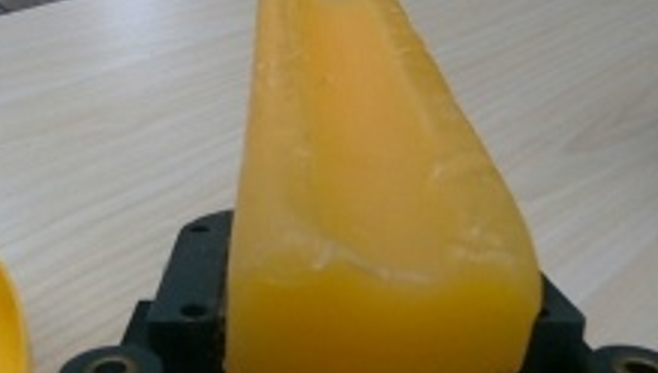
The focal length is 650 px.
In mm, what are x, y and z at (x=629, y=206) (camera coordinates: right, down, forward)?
(153, 10, 343)

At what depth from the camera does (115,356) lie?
7.2cm

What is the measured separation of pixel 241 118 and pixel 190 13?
0.158 m

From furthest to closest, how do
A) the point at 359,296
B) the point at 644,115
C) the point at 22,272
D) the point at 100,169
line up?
the point at 644,115 > the point at 100,169 > the point at 22,272 > the point at 359,296

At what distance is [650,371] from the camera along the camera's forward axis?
0.073 meters

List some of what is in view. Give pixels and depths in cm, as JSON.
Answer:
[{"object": "orange-yellow sponge block", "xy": [368, 293], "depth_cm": 6.4}]

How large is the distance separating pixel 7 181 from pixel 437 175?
0.288m

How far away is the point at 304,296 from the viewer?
0.064 m

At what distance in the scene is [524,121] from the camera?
1.325 ft

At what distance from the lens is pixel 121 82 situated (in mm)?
399

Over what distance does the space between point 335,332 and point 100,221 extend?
0.252 meters

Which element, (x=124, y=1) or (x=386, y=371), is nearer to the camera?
(x=386, y=371)

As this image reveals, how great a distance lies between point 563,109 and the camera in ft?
1.386

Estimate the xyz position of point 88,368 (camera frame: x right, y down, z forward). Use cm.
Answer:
(-2.6, 2.0, 6.9)

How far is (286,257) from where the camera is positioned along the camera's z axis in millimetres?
65

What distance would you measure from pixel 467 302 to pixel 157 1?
1.606ft

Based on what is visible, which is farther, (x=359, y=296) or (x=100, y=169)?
(x=100, y=169)

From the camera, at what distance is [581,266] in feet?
0.991
